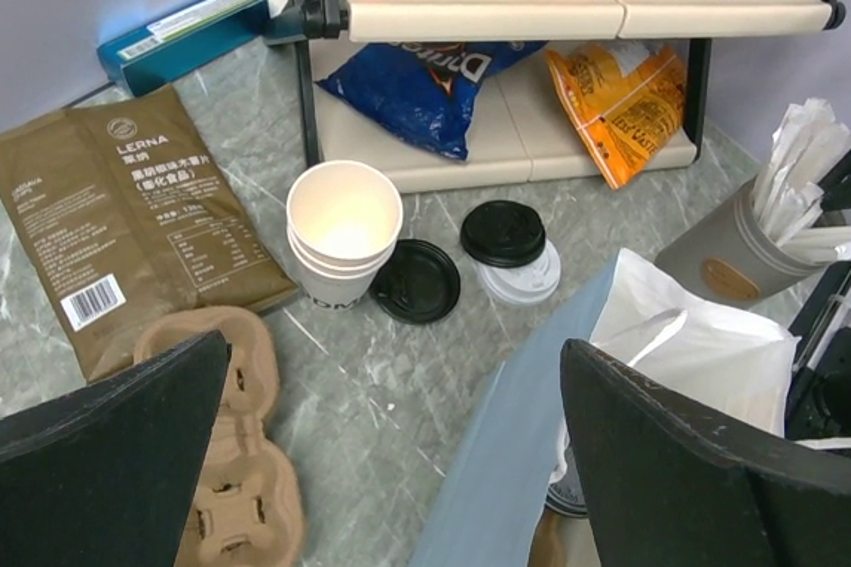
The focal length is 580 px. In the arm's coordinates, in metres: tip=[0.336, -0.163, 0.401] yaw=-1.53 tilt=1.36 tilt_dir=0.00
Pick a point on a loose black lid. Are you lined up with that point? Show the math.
Loose black lid: at (416, 279)
Going straight down, the gripper lands at: (325, 510)
Error right in the image ≈ 0.072 m
Error up in the image ≈ 0.217 m
Image right, in the arm's axes = (cos(yaw), sin(yaw)) = (cos(-1.53), sin(-1.53)) = (0.041, -0.999)
Image up, in the arm's axes = (-sin(yaw), cos(yaw)) = (0.999, 0.041)
Move = error right · image right + error up · image up = 0.072 · (0.041, -0.999) + 0.217 · (0.999, 0.041) = (0.220, -0.063) m
Goal = tip + move = (0.336, -0.163) + (0.220, -0.063) = (0.556, -0.226) m
Distance to move = √(0.220² + (-0.063)²) = 0.229 m
Lined up (within 0.02 m)? 0.229 ≥ 0.02, so no
